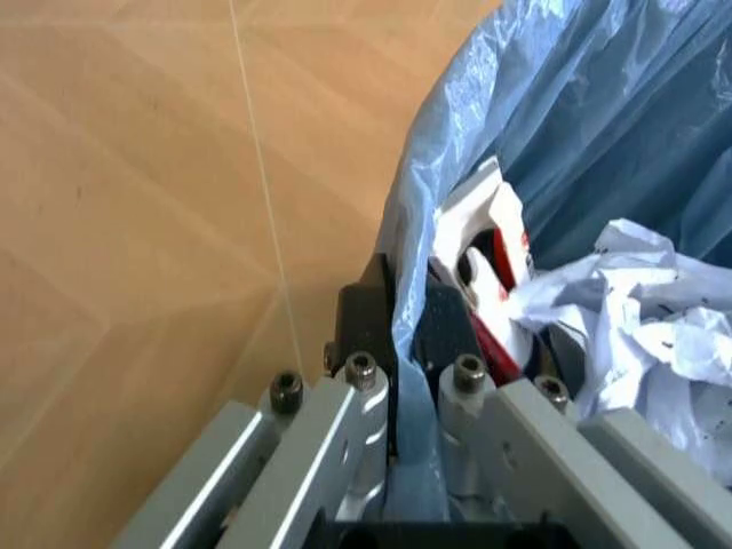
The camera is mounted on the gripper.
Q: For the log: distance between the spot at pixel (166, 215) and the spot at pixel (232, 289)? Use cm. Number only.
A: 12.3
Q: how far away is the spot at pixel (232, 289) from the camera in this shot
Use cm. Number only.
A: 48.0
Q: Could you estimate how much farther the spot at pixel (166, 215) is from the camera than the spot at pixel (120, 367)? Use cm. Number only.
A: 7.8
